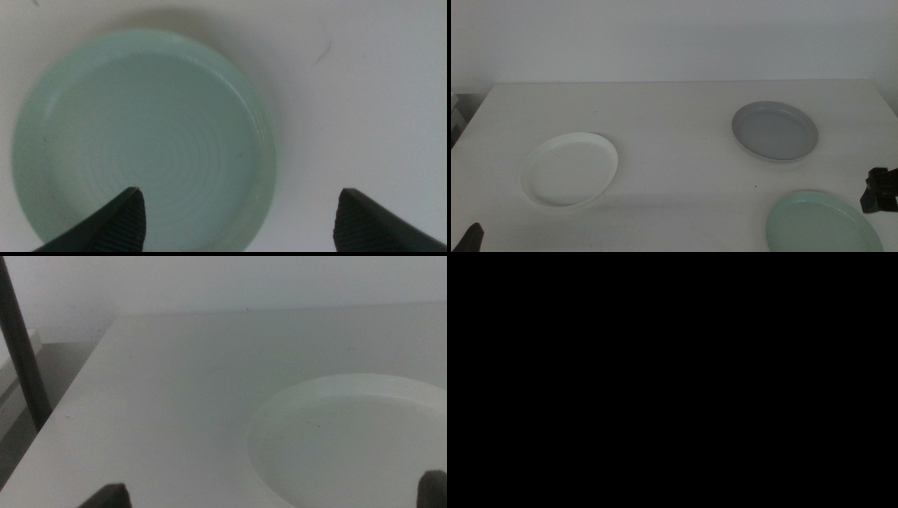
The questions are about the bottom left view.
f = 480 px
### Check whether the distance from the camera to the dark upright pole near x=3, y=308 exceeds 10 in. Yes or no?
Yes.

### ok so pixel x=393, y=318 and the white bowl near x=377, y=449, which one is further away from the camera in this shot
Pixel x=393, y=318.

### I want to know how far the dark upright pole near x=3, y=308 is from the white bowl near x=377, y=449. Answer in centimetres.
About 31.8 cm.

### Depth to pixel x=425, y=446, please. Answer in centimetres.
About 36.6 cm.

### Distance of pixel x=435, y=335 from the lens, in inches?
About 21.3 in.

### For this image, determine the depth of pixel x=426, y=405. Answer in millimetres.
About 410 mm.

